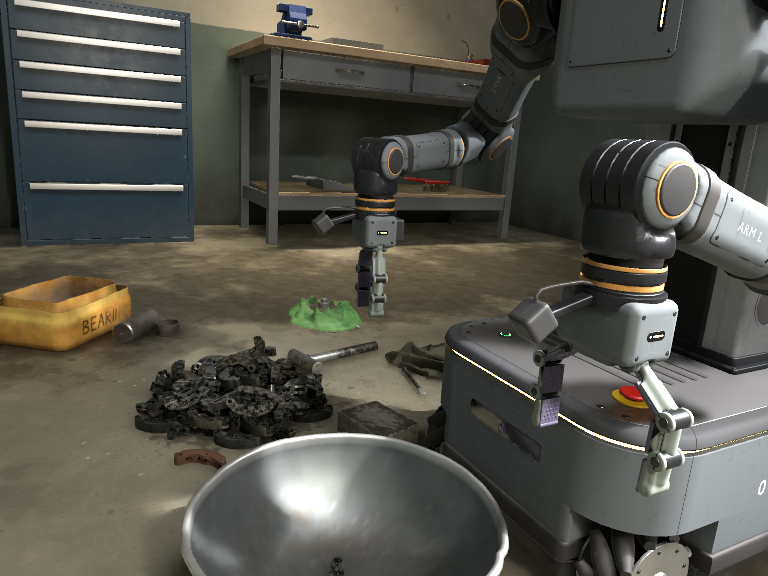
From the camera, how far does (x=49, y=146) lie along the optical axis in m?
2.361

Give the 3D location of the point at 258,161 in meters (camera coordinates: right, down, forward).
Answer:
(-0.683, -0.689, 3.219)

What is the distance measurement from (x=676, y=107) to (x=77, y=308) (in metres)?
1.273

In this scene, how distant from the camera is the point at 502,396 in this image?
75.3 centimetres

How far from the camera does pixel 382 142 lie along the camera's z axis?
886mm

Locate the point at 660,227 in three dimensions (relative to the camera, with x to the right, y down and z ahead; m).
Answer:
(0.200, -0.044, 0.427)

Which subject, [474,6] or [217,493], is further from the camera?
[474,6]

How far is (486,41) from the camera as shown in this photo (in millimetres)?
3687

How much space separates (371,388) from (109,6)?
2009mm

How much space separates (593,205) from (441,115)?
338.4cm

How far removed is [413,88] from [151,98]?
1.203 metres

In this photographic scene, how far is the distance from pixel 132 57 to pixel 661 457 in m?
2.568

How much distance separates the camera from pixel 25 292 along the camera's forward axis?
1444 millimetres

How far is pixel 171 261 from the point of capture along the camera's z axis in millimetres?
2297

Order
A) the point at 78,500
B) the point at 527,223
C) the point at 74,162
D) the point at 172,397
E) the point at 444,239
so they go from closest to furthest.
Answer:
1. the point at 78,500
2. the point at 172,397
3. the point at 74,162
4. the point at 444,239
5. the point at 527,223

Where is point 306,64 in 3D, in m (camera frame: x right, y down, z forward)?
(-0.343, -0.989, 2.617)

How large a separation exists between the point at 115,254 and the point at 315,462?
186.2 centimetres

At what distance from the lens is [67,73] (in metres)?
2.328

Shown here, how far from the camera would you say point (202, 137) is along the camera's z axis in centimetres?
305.6

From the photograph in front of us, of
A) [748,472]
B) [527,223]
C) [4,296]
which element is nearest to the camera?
[748,472]

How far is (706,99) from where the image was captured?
615 mm

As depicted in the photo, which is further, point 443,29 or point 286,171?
point 443,29

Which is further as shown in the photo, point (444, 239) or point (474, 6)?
point (474, 6)
